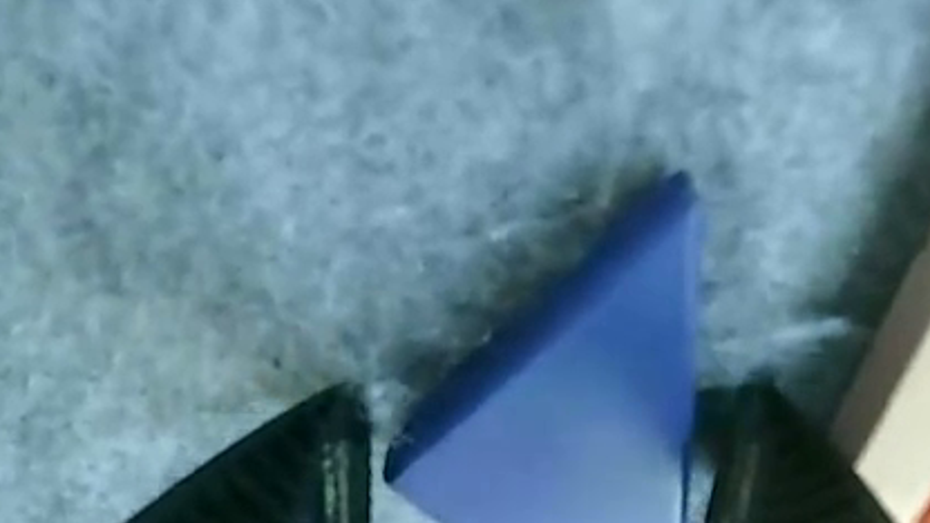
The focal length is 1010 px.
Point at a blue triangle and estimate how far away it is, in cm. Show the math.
Position in the image: (546, 452)
Opposite edges: (412, 413), (689, 428)
Apparent size = √((689 - 412)² + (428 - 413)²) = 277 px
True size ≈ 3.1 cm
Distance = focal length × true size / apparent size = 1010 × 3.1 / 277 = 11.3 cm
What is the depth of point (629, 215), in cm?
10.3
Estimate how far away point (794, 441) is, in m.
0.103
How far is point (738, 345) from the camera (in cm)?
11.1
